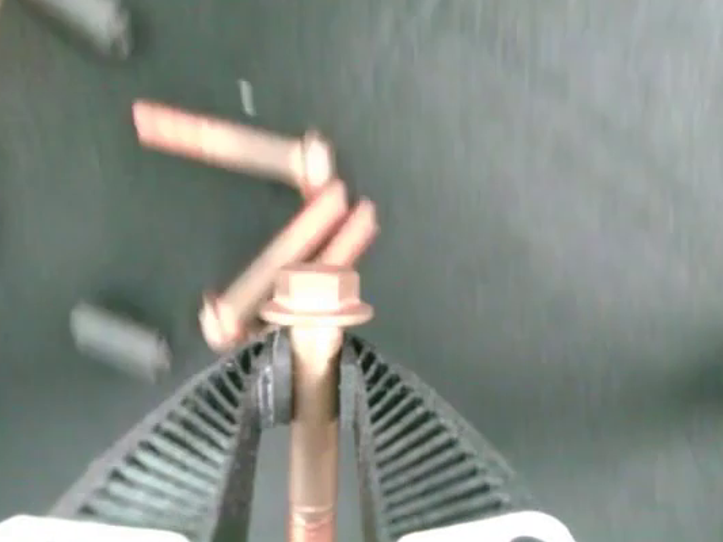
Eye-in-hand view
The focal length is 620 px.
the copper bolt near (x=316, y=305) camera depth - 13cm
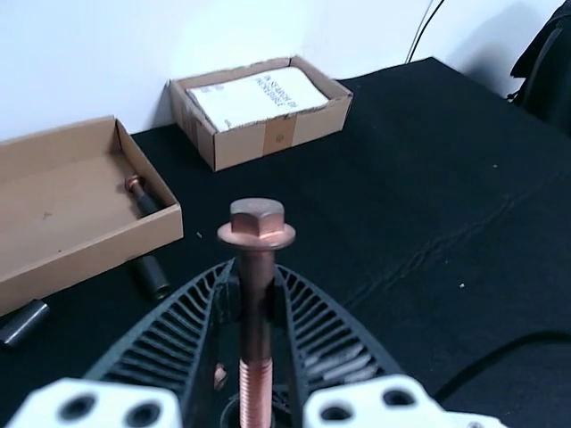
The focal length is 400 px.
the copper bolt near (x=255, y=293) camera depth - 10cm
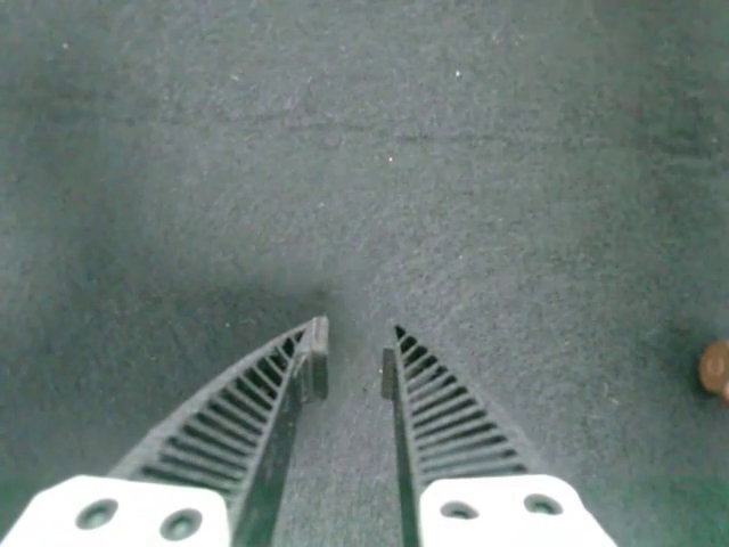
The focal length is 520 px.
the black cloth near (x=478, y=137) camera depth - 16cm
